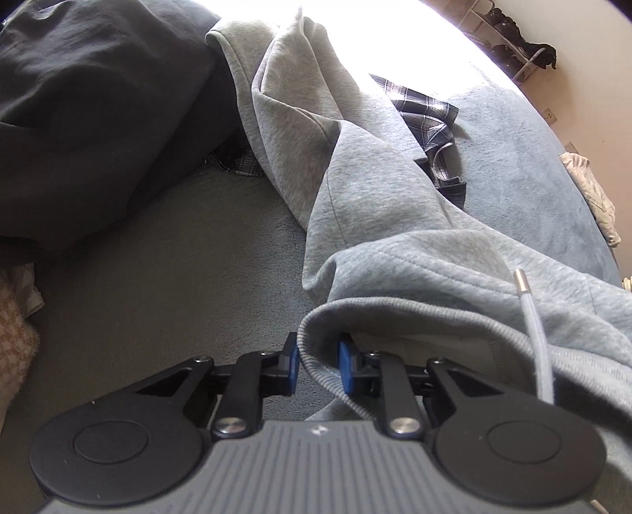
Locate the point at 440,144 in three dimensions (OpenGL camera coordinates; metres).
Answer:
(0.142, 0.149, -0.299)

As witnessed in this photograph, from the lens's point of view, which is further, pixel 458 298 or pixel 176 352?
pixel 176 352

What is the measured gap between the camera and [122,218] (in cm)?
20.4

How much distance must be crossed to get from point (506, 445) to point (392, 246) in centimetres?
9.8

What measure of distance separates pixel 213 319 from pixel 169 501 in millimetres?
174

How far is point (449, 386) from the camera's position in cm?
7.3

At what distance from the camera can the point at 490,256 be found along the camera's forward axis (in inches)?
5.49

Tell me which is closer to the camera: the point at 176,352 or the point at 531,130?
the point at 176,352

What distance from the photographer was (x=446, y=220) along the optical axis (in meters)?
0.160

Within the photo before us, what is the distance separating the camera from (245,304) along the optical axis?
0.699 ft

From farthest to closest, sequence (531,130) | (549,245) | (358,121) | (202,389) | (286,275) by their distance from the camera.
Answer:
(531,130), (549,245), (358,121), (286,275), (202,389)

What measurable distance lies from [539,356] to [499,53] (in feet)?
5.576

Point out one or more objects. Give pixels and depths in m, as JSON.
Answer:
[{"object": "plaid shirt", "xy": [426, 114], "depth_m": 0.323}, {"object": "black garment", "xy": [91, 110], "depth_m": 0.129}, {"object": "white drawstring", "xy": [532, 335], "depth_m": 0.091}]

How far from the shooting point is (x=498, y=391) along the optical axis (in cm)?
6.9

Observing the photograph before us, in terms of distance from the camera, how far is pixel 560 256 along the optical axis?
1.123ft

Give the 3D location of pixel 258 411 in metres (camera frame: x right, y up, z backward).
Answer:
(-0.014, -0.034, -0.067)

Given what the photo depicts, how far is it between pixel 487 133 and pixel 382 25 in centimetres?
30.7

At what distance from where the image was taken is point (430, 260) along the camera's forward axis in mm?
123
